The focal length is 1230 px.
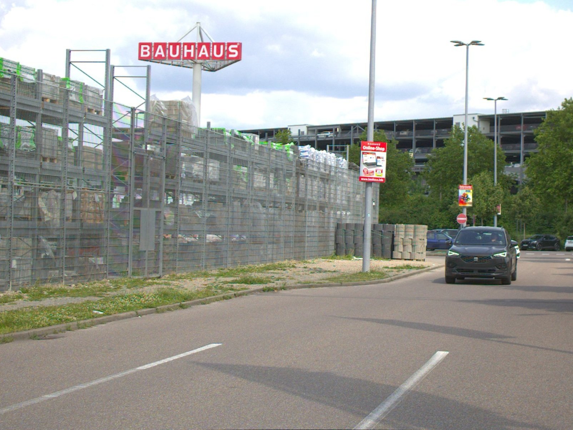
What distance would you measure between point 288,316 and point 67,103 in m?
8.68

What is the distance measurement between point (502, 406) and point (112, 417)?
3374 mm

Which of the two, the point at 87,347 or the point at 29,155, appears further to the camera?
the point at 29,155

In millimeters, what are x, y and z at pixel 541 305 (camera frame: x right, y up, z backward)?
(5213, -1835, -25008)

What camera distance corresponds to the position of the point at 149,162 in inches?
1185

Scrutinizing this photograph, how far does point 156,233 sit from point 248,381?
61.4 feet

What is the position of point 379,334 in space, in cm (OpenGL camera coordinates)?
(131, -168, -1735)

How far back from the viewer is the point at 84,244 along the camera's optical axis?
85.9 feet

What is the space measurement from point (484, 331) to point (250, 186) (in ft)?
70.0

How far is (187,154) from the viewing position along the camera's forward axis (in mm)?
32895

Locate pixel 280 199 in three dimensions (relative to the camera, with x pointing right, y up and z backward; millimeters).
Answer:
(-205, 553, -42878)

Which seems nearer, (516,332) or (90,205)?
(516,332)

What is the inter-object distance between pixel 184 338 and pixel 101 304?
4.91 m

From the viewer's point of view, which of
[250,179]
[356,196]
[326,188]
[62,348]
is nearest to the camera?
[62,348]

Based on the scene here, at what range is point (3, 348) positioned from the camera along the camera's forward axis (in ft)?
50.3

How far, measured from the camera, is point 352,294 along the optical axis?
28182 millimetres

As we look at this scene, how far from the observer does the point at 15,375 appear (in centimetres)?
1240

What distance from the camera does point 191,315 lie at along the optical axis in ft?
69.7

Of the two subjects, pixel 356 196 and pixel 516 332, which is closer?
pixel 516 332

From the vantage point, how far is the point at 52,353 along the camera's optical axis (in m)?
14.6

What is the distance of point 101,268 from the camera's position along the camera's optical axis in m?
27.3

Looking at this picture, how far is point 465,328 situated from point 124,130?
16.2 m

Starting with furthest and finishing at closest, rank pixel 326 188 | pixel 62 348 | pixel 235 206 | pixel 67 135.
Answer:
pixel 326 188
pixel 235 206
pixel 67 135
pixel 62 348
